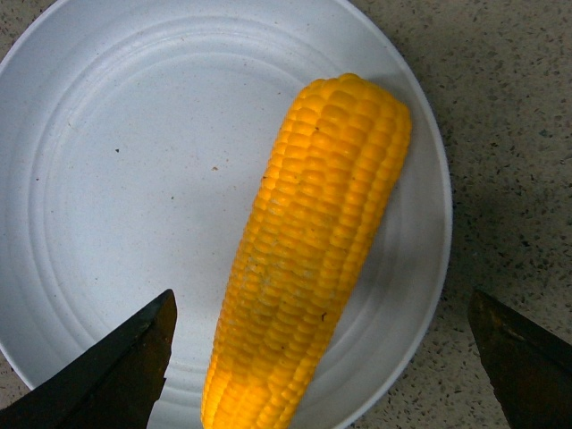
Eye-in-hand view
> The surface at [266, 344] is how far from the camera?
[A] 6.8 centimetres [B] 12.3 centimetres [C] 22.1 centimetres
B
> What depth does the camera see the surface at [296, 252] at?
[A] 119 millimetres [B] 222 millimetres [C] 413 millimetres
A
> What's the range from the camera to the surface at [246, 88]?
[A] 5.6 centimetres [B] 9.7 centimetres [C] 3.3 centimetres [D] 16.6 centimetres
D
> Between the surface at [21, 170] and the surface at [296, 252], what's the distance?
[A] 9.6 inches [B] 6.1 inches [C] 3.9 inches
B
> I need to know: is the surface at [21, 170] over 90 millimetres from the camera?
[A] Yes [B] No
A
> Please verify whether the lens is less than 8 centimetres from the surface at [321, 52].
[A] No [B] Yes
A
